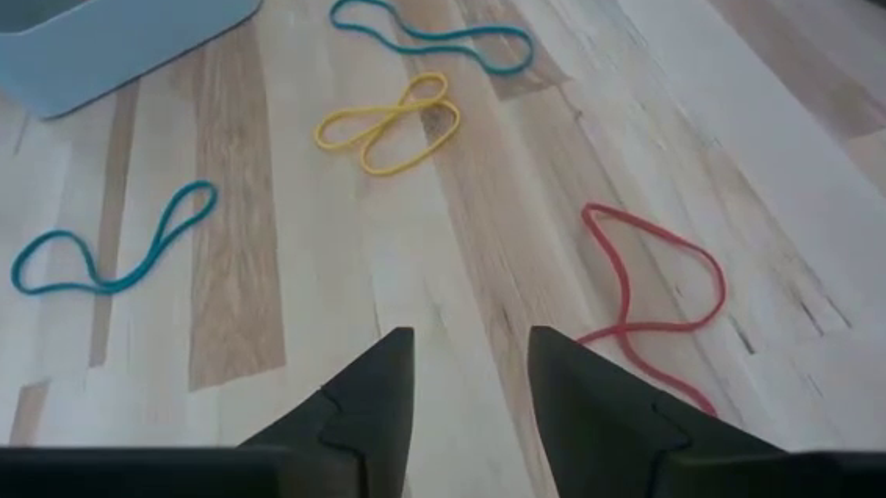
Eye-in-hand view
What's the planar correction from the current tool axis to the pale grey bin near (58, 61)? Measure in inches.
In the gripper's own frame, pointing the fingers straight at the pale grey bin near (58, 61) calls for a shift of 9.4 in to the left and 2.4 in up.
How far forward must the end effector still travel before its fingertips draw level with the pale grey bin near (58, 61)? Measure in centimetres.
Something like 23.9 cm.
